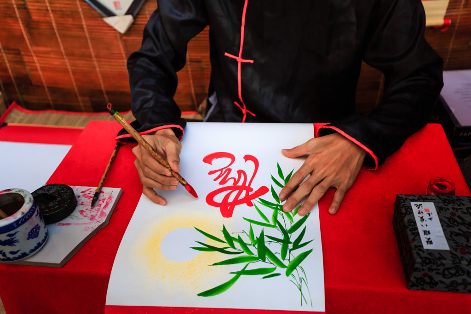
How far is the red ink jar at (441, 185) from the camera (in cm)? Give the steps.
Edges: (427, 186), (455, 187)
Actual size across the line of sight ≈ 5.6 cm
Apparent size = √((455 - 427)² + (187 - 186)²) = 28 px
Focal length ≈ 330 px
Depth = focal length · actual size / apparent size = 330 · 5.6 / 28 = 66.0 cm
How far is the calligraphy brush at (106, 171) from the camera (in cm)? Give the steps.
Edges: (119, 142), (91, 206)
Actual size across the line of sight ≈ 16.3 cm
Apparent size = √((119 - 91)² + (206 - 142)²) = 70 px
Depth = focal length · actual size / apparent size = 330 · 16.3 / 70 = 76.8 cm
